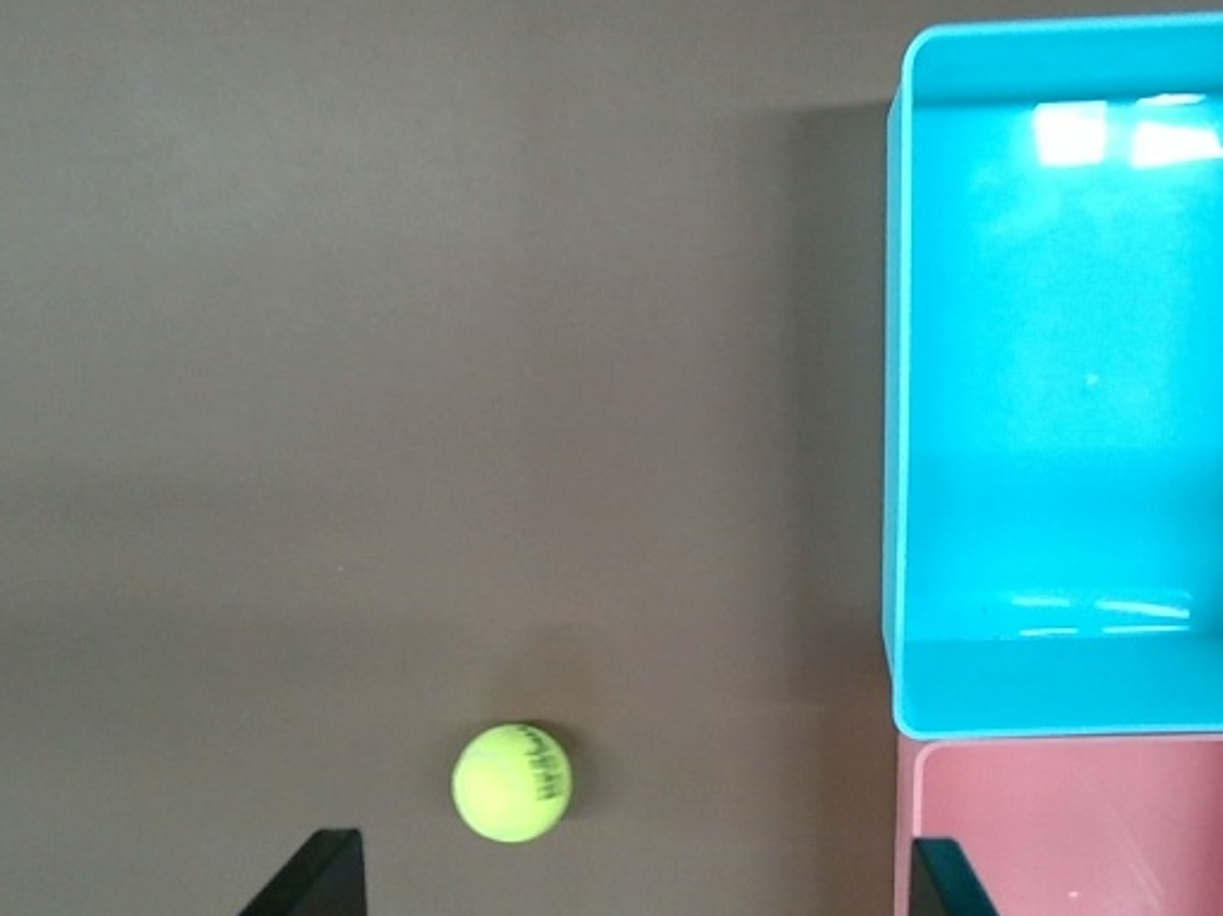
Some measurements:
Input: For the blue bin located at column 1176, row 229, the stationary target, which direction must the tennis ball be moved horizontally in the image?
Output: right
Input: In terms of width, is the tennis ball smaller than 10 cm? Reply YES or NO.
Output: YES
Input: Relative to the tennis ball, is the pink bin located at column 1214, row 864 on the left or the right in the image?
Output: right
